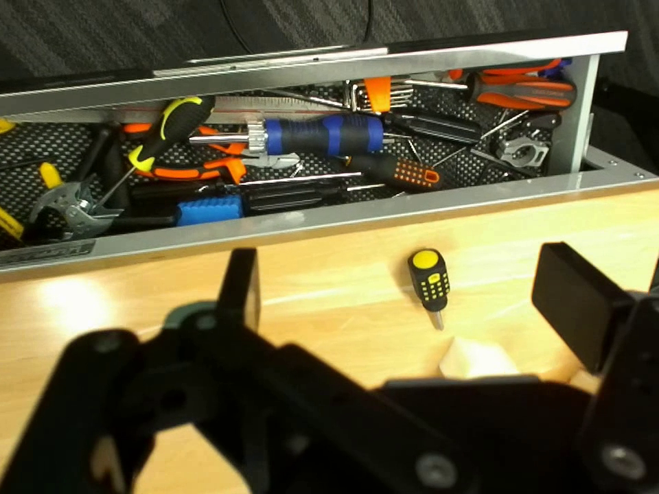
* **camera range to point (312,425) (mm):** 79
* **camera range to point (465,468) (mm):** 73
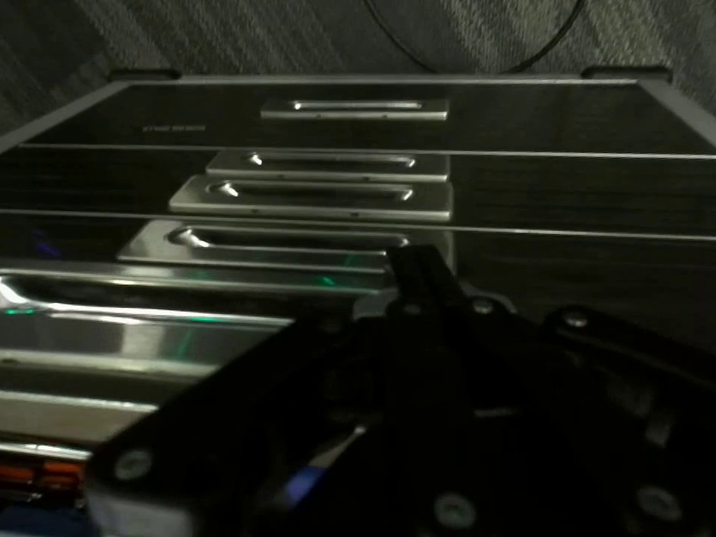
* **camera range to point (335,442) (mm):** 126
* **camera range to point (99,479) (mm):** 76
